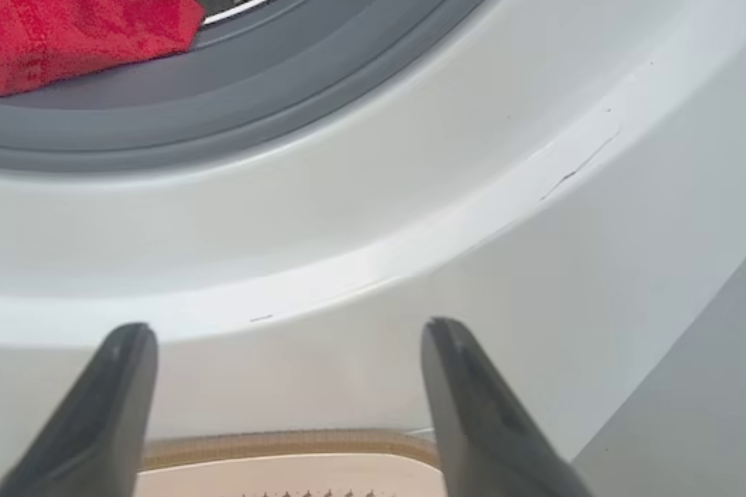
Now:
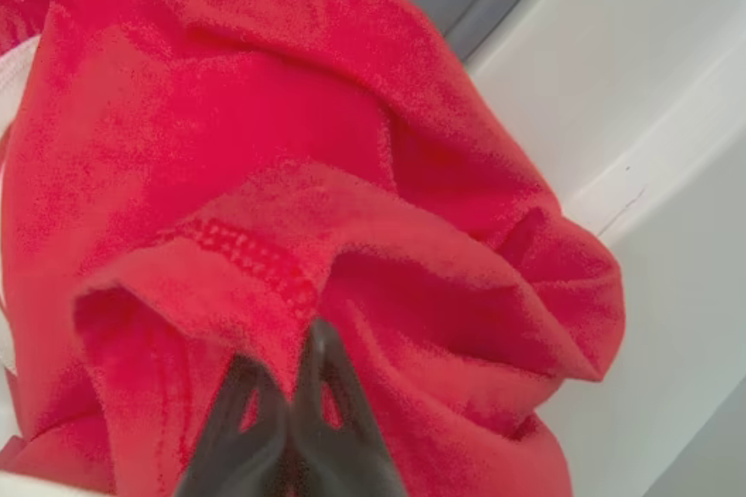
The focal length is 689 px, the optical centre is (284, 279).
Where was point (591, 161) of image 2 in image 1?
[577, 104]
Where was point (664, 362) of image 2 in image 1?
[637, 290]
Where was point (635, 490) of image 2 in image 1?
[610, 412]
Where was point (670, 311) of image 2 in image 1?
[642, 243]
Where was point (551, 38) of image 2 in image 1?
out of view
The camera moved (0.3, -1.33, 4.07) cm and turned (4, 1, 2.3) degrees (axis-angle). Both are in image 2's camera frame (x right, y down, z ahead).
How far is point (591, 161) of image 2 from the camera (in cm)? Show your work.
In image 1: (577, 104)
Lens distortion: small
With the camera's turn undone = (577, 104) rotated by (-4, -1, -2.3) degrees = (552, 144)
Parallax in x = 552 - 591 = -39 px
Pixels from centre = 552 - 284 = 268 px
Depth = (focal length * move right - pixels from centre * move ahead) / parallax = (689 * 0.3 - 268 * 4.07) / (-39) = (206.7 - 1090.76) / (-39) = -884.06 / (-39) = 22.7 cm
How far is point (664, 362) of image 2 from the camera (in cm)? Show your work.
In image 1: (637, 290)
Lens distortion: small
With the camera's turn undone = (637, 290) rotated by (-4, -1, -2.3) degrees = (624, 324)
Parallax in x = 624 - 664 = -40 px
Pixels from centre = 624 - 284 = 340 px
Depth = (focal length * move right - pixels from centre * move ahead) / parallax = (689 * 0.3 - 340 * 4.07) / (-40) = (206.7 - 1383.8) / (-40) = -1177.1 / (-40) = 29.4 cm
